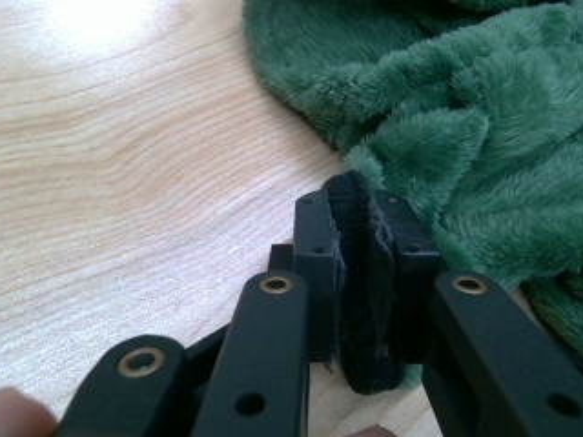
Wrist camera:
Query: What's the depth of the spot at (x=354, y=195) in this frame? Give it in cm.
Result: The camera is 9.1 cm from the spot at (x=354, y=195).
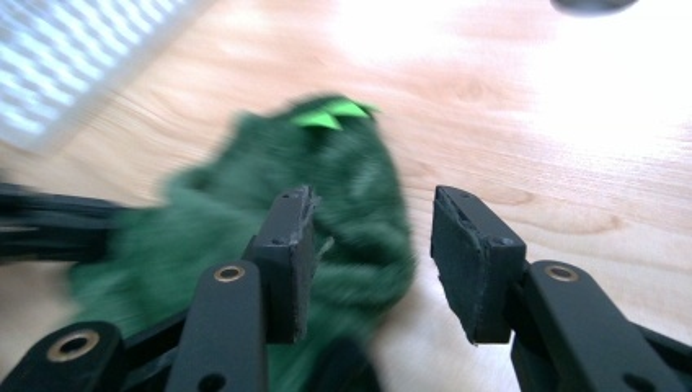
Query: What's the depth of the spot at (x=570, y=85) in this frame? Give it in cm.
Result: The camera is 19.1 cm from the spot at (x=570, y=85).
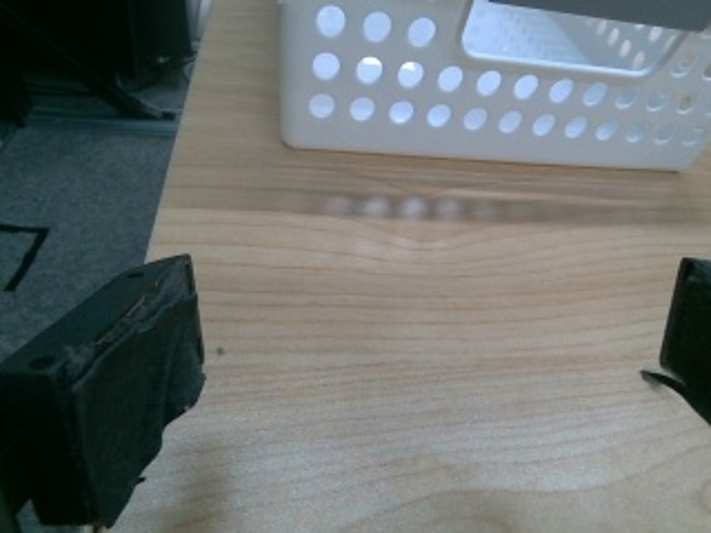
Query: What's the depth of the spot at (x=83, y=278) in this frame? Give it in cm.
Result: The camera is 89.8 cm from the spot at (x=83, y=278).
